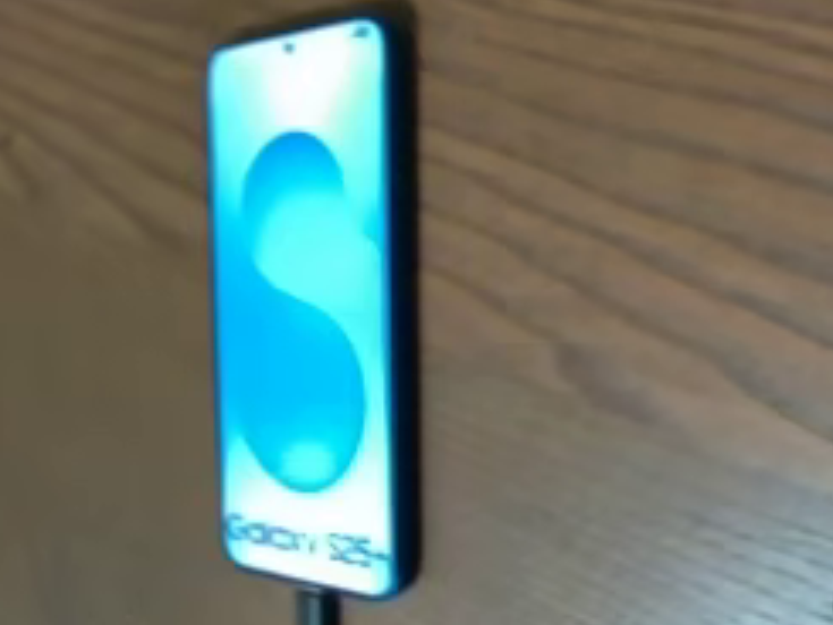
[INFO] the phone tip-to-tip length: 157 millimeters
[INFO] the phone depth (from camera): 300 millimeters
